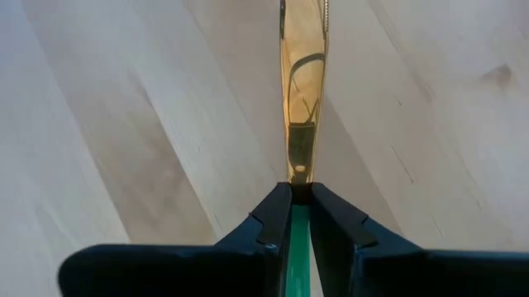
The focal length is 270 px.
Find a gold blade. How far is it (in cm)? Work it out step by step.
Position in the image: (303, 12)
Opposite edges: (283, 91), (322, 91)
Apparent size = 322 - 283 = 39 px
Physical size ~ 1.5 cm
Depth = focal length * physical size / apparent size = 270 * 1.5 / 39 = 10.4 cm
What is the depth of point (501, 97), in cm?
14.2
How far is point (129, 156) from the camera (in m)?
0.15
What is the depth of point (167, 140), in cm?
15.3
